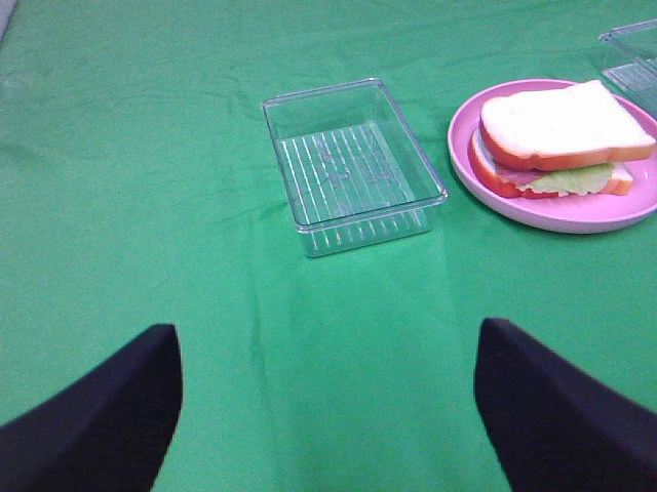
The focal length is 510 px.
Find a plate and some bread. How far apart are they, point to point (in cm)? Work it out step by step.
Plate: pixel (573, 214), depth ≈ 46.5 cm
Bread: pixel (571, 127), depth ≈ 46.8 cm
Gap in the image plane ≈ 8.0 cm
Depth gap = 46.8 − 46.5 = 0.3 cm
Straight-line distance = √(gap in the image plane² + depth gap²) = √(8.0² + 0.3²) = 8.0 cm
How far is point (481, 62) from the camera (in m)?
0.647
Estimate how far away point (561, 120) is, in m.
0.475
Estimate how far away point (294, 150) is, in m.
0.552
